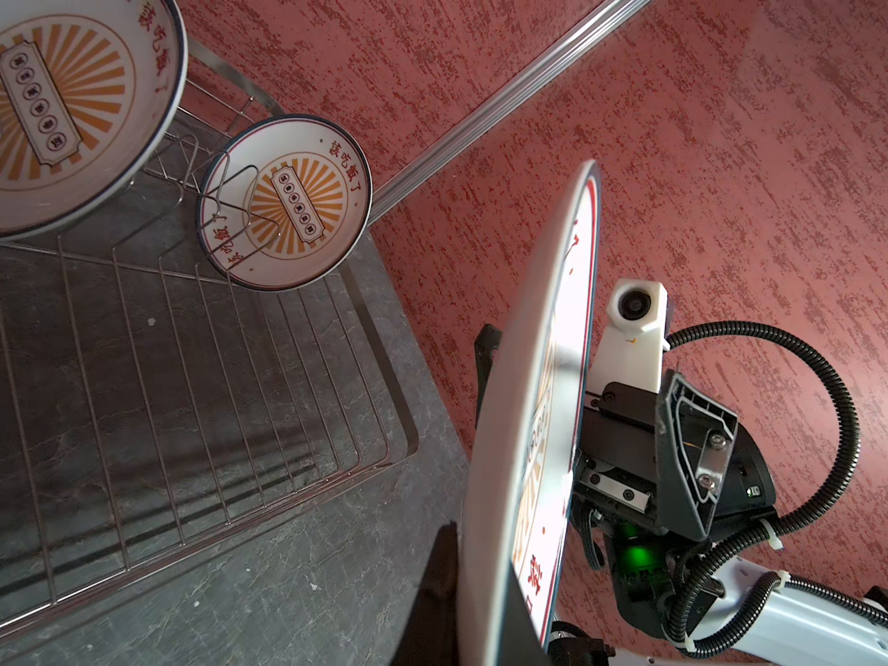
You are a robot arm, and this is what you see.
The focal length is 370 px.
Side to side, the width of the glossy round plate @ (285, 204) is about 7 inches.
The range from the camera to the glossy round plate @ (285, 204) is 15 inches.
